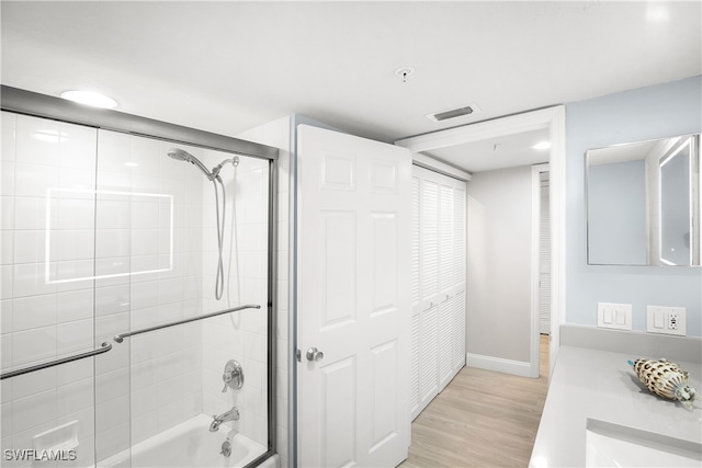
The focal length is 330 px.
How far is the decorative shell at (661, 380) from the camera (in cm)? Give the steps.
Endpoints: (628, 364), (695, 391)
Physical size: about 25.3 cm
Size in pixels = sqrt((695 - 628)^2 + (391 - 364)^2) = 72 px
Distance = focal length * physical size / size in pixels = 330 * 25.3 / 72 = 116.0 cm
